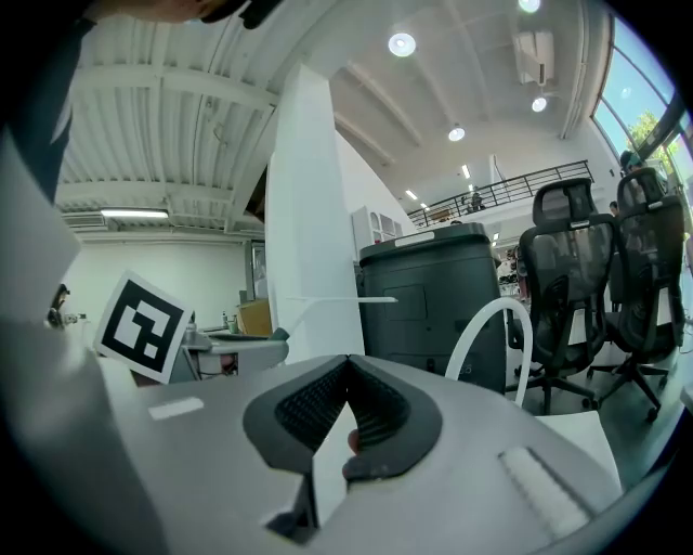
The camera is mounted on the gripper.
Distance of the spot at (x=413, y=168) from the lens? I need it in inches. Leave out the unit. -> 192.8
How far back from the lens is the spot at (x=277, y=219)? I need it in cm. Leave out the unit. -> 56.2
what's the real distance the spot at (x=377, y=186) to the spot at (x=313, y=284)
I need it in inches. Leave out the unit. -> 110.4
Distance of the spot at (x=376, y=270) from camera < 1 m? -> Yes.
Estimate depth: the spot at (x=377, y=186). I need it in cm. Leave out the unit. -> 269.9
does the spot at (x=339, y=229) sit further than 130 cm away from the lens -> No.
